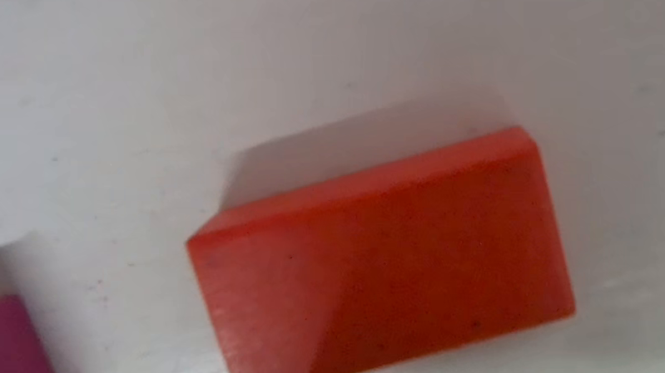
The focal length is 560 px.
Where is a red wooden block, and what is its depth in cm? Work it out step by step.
Position in the image: (375, 267)
Opposite edges: (209, 315), (554, 218)
Size in pixels = √((554 − 209)² + (315 − 218)²) = 358 px
Real size ≈ 5.9 cm
Distance = focal length × real size / size in pixels = 560 × 5.9 / 358 = 9.2 cm
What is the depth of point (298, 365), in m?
0.095
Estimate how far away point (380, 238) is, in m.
0.090
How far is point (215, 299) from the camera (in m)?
0.093
